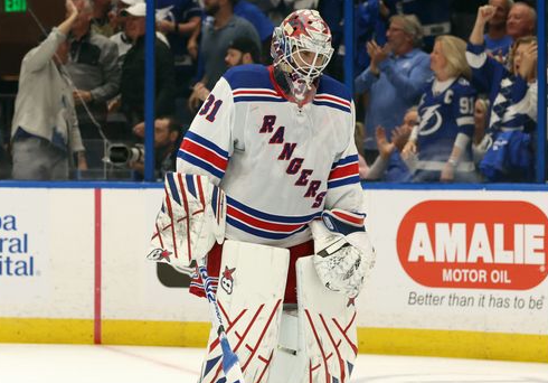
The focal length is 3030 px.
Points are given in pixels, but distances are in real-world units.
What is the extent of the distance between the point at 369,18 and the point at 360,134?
62 cm

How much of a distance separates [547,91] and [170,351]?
227 cm

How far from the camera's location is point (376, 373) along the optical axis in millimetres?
13502

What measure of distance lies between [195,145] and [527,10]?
623cm

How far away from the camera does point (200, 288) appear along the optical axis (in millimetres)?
8969

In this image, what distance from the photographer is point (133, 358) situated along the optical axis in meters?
14.4

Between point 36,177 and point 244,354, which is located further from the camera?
point 36,177

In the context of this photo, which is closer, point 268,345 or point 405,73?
point 268,345

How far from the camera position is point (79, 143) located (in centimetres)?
1609

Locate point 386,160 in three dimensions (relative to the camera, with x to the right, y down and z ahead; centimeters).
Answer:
(57, -16, 1534)

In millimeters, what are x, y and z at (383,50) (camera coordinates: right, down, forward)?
(559, -720, 15570)

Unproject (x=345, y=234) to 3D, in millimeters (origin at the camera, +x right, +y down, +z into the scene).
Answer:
(214, 130, 9157)

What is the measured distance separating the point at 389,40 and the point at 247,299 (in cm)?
692

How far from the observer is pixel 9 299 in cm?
1565

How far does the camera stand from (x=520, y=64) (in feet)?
48.8

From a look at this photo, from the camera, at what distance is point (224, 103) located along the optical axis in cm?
886

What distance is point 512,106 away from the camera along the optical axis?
14.9 m

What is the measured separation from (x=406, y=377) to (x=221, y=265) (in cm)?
445

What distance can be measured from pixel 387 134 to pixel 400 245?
2.50 feet

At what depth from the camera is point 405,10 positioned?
15577 mm
